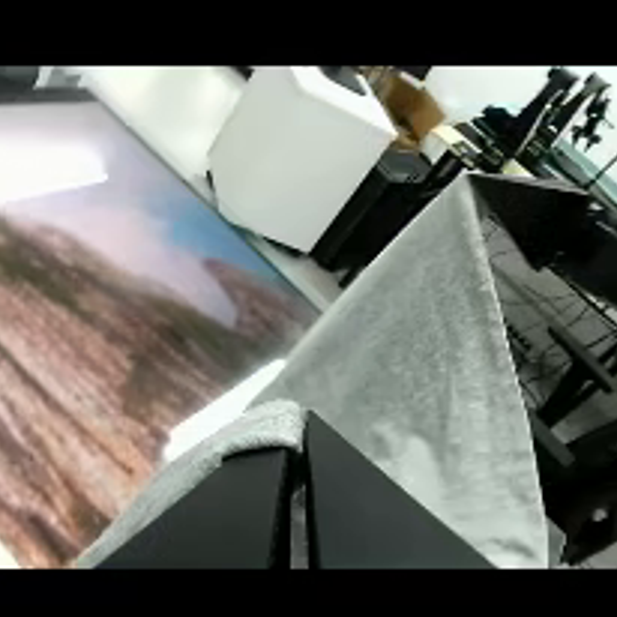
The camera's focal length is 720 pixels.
<question>what's the gap in depth from point x=579, y=510 to point x=375, y=160
I need it in meters.</question>
<answer>0.85 meters</answer>
<question>Could you estimate how far point x=250, y=271 is from the camera (meters)?</question>
<answer>1.19 meters</answer>
<question>Of point x=124, y=471 and point x=321, y=133, which sits deeper in the scene?</question>
<answer>Point x=321, y=133</answer>
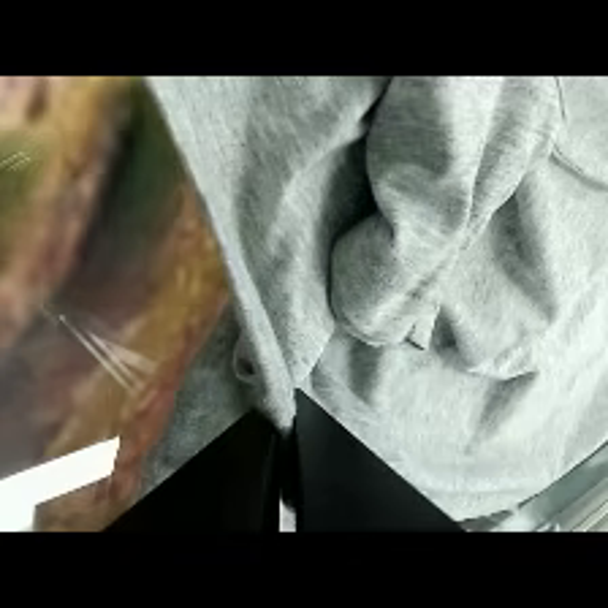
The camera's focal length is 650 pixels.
<question>Could you estimate how far point x=584, y=514 is from the camera (meters)?</question>
<answer>0.53 meters</answer>
